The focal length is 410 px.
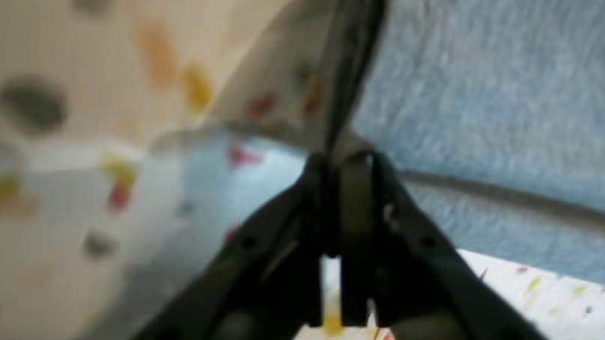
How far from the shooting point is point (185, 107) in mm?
131

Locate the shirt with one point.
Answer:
(567,81)

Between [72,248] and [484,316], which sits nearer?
[484,316]

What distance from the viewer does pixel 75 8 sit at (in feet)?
0.37

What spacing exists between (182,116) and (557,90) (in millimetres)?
139

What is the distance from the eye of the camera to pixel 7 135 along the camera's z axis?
120mm

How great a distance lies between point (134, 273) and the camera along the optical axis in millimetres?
146

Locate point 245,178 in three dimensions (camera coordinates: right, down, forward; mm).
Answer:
(-19, 3, 146)

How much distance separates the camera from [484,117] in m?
0.14

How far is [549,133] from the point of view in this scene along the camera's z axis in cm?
15.8

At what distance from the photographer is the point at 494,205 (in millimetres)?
165

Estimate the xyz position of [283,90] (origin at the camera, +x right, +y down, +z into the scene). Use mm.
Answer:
(-6, -26, 137)

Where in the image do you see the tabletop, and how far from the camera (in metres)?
[7,118], 0.118 metres

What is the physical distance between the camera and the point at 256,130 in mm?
140

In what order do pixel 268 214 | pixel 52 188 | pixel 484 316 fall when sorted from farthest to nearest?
pixel 52 188 → pixel 268 214 → pixel 484 316

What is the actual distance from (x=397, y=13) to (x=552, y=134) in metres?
0.09

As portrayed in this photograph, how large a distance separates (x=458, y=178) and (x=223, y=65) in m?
0.10

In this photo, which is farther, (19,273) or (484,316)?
(19,273)

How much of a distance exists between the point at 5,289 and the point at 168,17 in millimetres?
98
